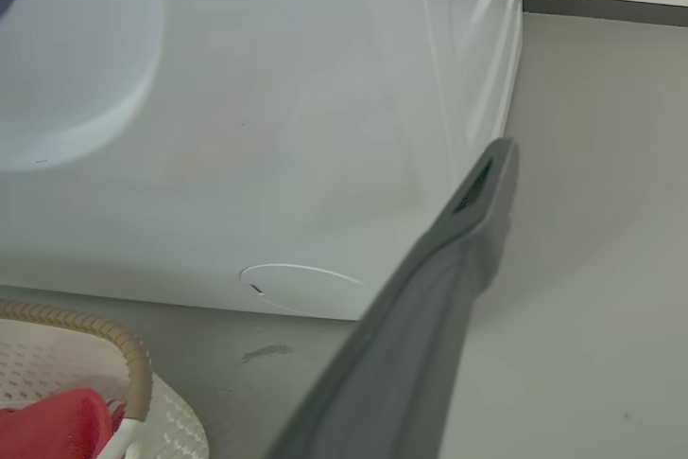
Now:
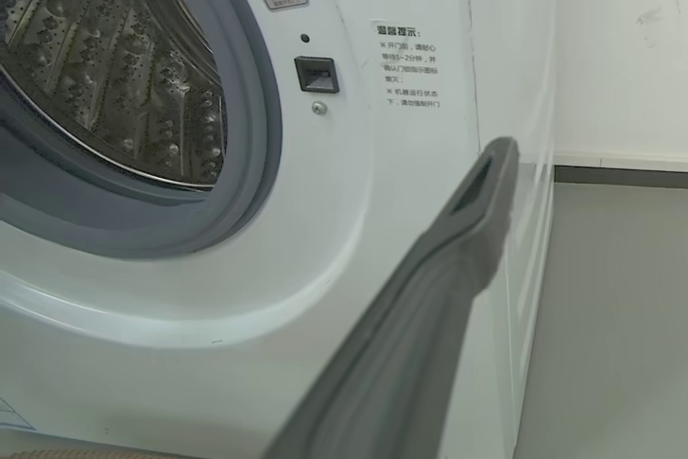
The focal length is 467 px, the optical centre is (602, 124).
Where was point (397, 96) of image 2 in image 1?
out of view
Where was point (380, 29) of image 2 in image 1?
out of view
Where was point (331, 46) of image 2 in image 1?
out of view
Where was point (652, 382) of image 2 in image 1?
[624, 225]
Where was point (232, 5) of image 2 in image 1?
out of view
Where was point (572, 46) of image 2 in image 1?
out of view
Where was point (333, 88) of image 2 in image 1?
out of view
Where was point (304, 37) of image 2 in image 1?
out of view
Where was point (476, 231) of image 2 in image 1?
on the gripper
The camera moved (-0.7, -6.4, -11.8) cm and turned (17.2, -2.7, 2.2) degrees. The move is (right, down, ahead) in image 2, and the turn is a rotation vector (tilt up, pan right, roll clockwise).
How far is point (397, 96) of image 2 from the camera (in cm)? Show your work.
Same point in image 1: out of view, so can't triangulate
Depth by eye ≈ 26.5 cm
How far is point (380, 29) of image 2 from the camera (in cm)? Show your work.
Same point in image 1: out of view, so can't triangulate
Depth by eye ≈ 24.8 cm
